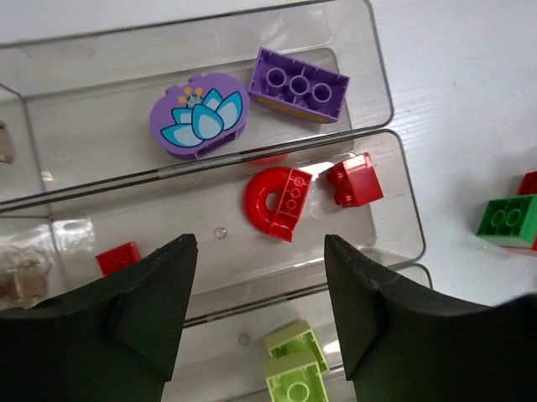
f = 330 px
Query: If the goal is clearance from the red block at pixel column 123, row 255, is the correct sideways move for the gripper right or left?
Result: right
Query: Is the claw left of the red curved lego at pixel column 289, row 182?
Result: yep
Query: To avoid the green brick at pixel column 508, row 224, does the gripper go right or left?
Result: left
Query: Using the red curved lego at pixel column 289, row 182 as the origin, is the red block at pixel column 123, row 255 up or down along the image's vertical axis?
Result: down
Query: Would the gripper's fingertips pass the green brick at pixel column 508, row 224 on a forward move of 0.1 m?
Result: yep
